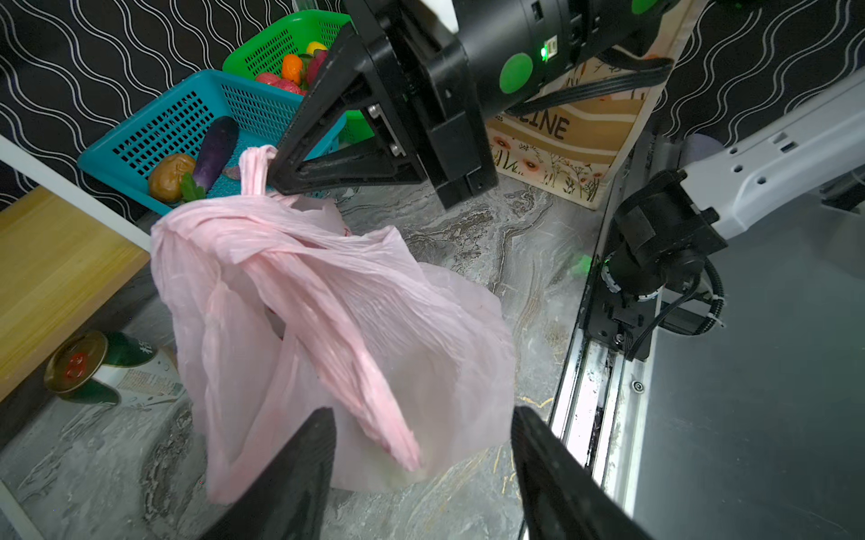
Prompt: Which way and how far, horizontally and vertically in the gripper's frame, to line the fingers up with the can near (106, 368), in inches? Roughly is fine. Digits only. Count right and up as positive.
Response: -12, -5

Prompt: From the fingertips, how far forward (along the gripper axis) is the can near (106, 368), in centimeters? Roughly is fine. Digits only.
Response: 15

